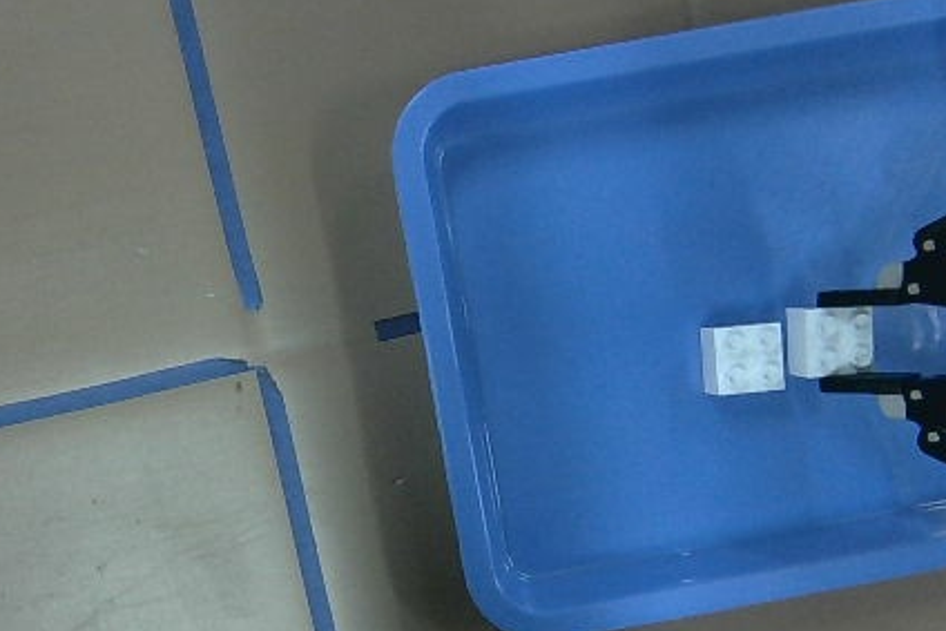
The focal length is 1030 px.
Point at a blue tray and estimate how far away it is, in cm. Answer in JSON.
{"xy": [607, 199], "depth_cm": 50.0}
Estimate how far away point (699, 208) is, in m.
0.501
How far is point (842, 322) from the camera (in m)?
0.481
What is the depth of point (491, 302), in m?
0.502
